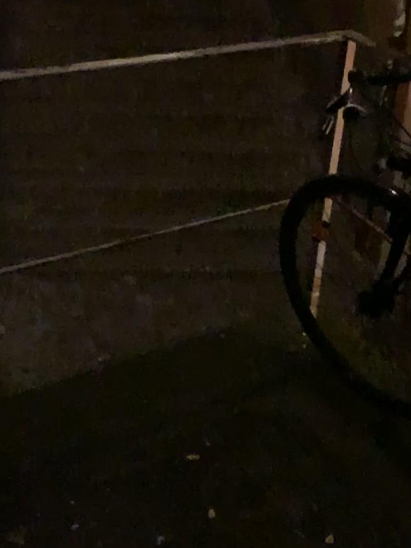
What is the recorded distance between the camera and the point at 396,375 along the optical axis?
264 cm

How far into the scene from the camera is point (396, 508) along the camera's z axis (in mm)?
2296

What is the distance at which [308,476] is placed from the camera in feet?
7.82

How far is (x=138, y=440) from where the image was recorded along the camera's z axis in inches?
97.9

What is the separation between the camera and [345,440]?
8.36ft

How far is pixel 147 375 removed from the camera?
109 inches
